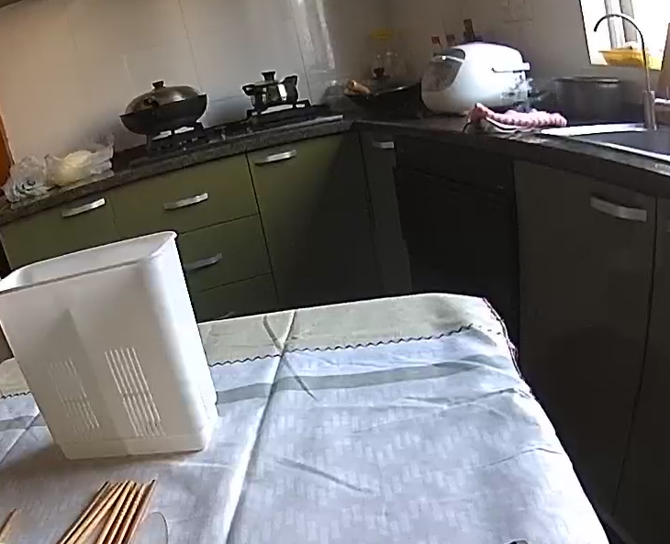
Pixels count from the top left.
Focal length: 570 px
Where along the depth axis is pixel 526,108, counting from the camera? I need it in feet. No need to be exact. Just the number.
=> 5
Camera-to-pixel 114,202 range? I need it in feet. No need to be exact. Just the number.
=> 6
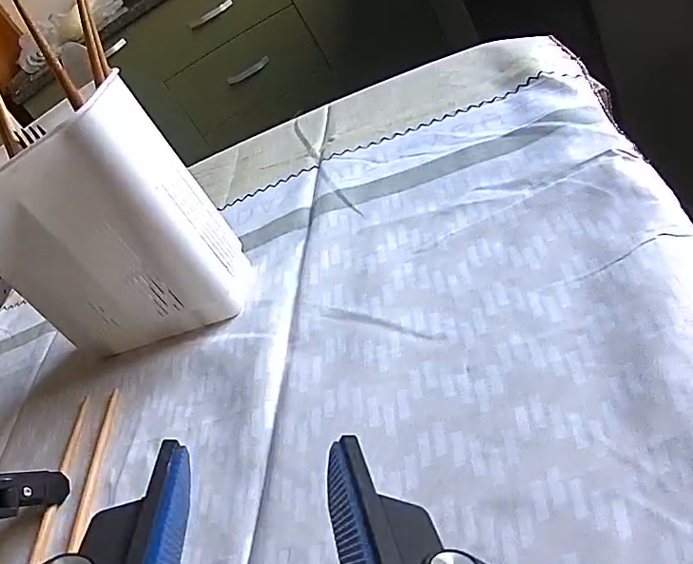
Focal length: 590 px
Where along the depth axis is pixel 602,115, counting from the camera? I need it in feet. No need to be exact. Just the number.
=> 1
Camera-to-pixel 344,276 range? I need it in feet. No need to be exact. Just the number.
=> 1
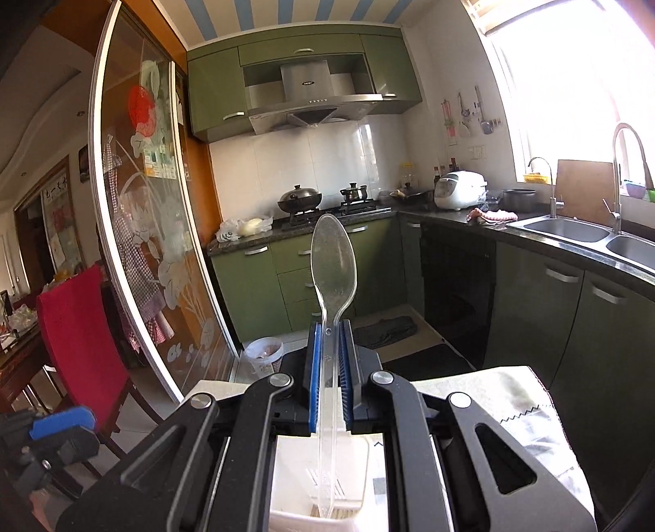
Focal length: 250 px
Where along the depth axis is pixel 254,98, counting from the camera? I need it in feet. No need to be exact. Just the number.
=> 5
Camera-to-pixel 175,338 range? I need it in feet. No need to be exact. Just the number.
=> 3
